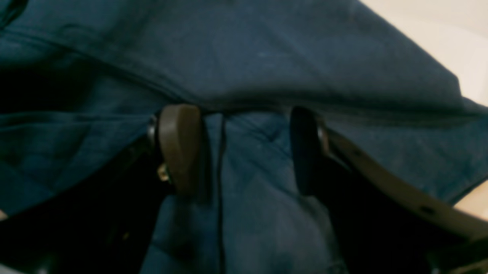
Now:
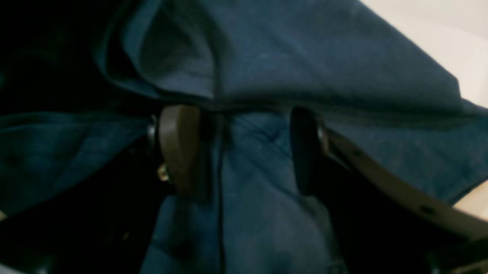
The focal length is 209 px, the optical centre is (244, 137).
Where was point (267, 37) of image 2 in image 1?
[266, 35]
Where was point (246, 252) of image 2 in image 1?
[244, 251]
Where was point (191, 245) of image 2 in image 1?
[190, 243]
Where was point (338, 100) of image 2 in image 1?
[338, 98]
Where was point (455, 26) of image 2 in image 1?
[456, 24]
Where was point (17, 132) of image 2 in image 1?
[16, 128]
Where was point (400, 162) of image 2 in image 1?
[400, 161]
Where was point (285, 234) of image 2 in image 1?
[284, 233]
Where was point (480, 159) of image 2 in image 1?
[481, 158]
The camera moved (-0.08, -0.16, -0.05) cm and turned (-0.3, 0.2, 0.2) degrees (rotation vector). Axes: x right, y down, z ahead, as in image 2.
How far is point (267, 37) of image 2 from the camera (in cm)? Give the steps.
In image 1: (266, 35)
Lens distortion: small
Without the rotation = (266, 35) rotated by (0.3, -0.2, -0.2) degrees = (265, 34)
Parallax in y = 34 - 37 = -3 px, too small to triangulate
Depth: about 10.3 cm
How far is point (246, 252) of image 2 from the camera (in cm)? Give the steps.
In image 1: (244, 251)
Lens distortion: small
Without the rotation = (244, 251) rotated by (0.3, -0.2, -0.2) degrees = (244, 250)
Parallax in x = 244 - 246 = -2 px, too small to triangulate
Depth: about 11.7 cm
